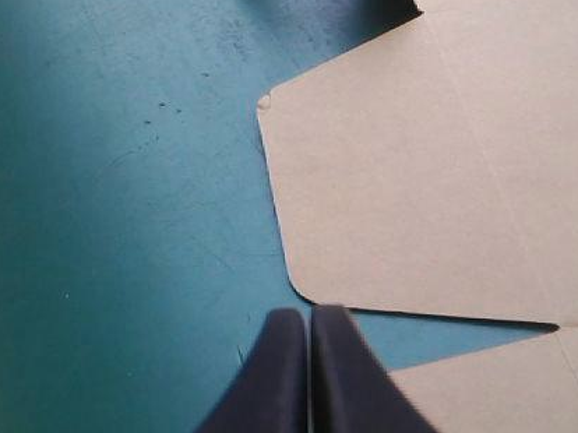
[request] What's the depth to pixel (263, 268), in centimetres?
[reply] 25.9
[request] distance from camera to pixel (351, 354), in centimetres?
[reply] 9.8
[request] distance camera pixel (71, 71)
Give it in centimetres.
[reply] 31.8
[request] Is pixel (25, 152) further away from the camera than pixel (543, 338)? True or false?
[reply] true
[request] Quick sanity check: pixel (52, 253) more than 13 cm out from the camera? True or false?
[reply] true
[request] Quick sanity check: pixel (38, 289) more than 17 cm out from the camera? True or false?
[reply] true
